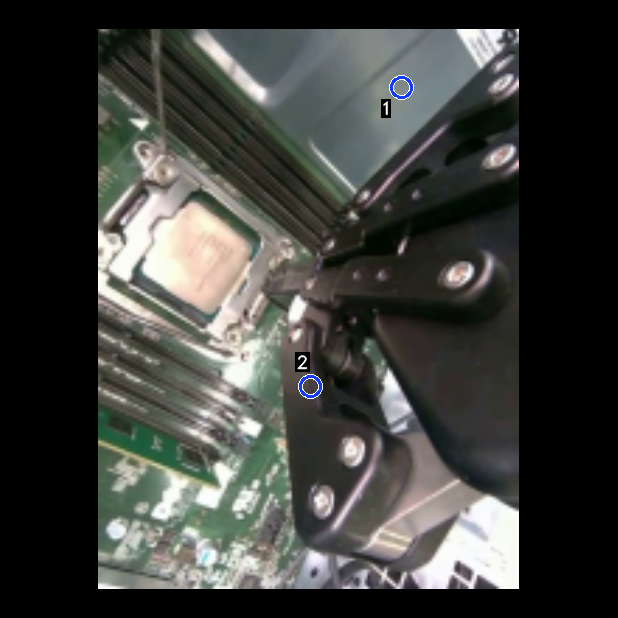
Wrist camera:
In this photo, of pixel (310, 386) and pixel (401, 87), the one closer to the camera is pixel (310, 386).
